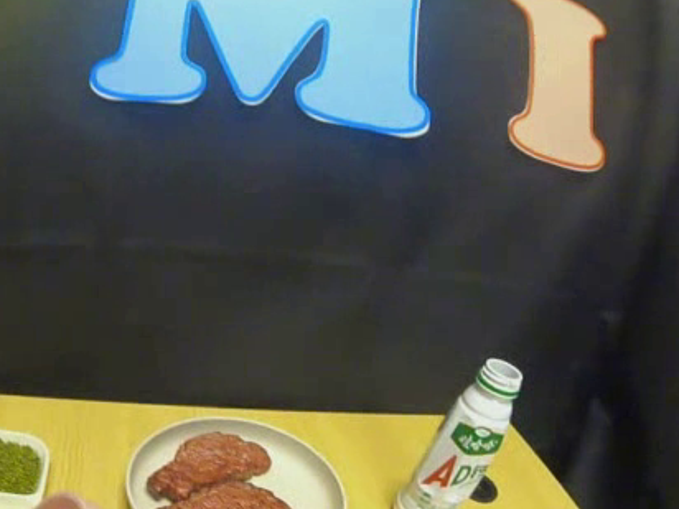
quick q: the small bottle at (460, 448) farther from cam than the spot at pixel (417, 98)?
No
Say whether the spot at pixel (399, 101) sits closer to the lens than the spot at pixel (475, 328) does.
Yes
What's the distance from my viewpoint to the spot at pixel (356, 0) in cm? Roughly is fine. Write numbers in words.
Fifty-four centimetres
Along the viewing direction, how far away is the spot at pixel (506, 343) in cm? Roughly is fine. Write numbers in words.
Seventy-five centimetres
Give the depth of the spot at pixel (91, 117) relative to the camera. [cm] Roughly is fine. Write numbers in words.
Forty-nine centimetres
